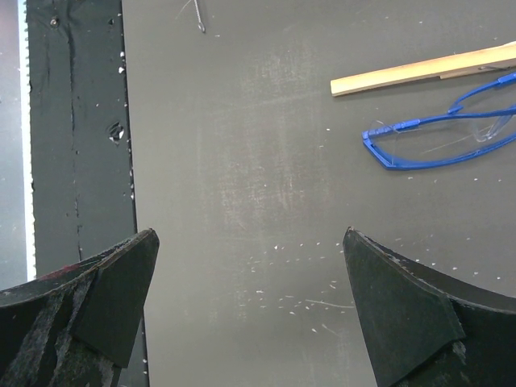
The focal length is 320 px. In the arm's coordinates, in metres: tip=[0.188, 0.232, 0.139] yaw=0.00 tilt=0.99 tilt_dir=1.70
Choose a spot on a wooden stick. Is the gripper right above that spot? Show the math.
Wooden stick: pixel (501, 56)
Going straight down, the gripper lands at: (280, 234)
Offset right in the picture ≈ 0.170 m
Offset up in the picture ≈ 0.134 m
Picture right, in the arm's axes = (cos(yaw), sin(yaw)) = (cos(0.00), sin(0.00)) = (1.000, 0.000)
Picture up, in the arm's axes = (-sin(yaw), cos(yaw)) = (0.000, 1.000)
Move = offset right × picture right + offset up × picture up = 0.170 × (1.000, 0.000) + 0.134 × (0.000, 1.000) = (0.170, 0.134) m
Target = tip + move = (0.188, 0.232) + (0.170, 0.134) = (0.358, 0.366) m
Length of the move = √(0.170² + 0.134²) = 0.216 m
Lined up (within 0.02 m)? 0.216 ≥ 0.02, so no
